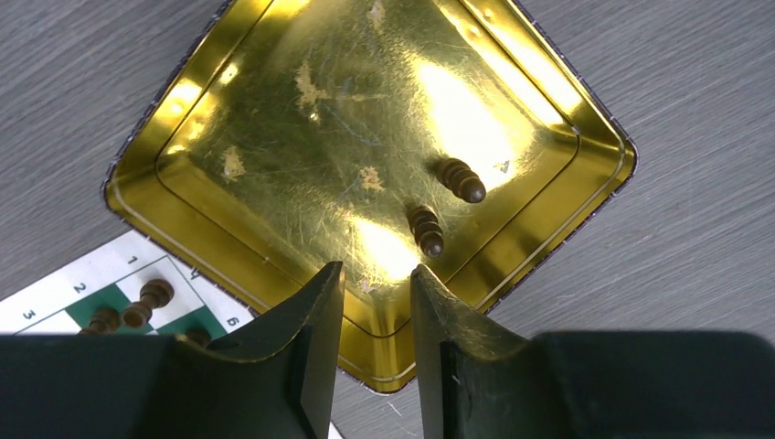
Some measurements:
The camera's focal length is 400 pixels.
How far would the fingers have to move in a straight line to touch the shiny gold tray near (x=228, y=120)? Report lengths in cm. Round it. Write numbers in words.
twelve centimetres
